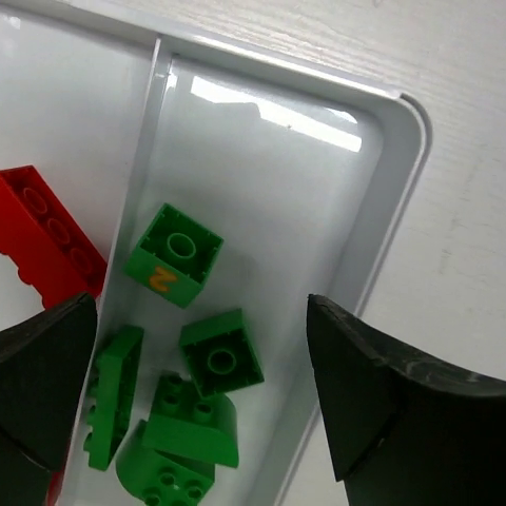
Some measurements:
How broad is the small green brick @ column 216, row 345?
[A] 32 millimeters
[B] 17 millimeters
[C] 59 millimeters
A
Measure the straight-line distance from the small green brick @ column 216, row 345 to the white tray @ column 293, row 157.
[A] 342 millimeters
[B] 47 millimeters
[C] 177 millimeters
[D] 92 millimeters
D
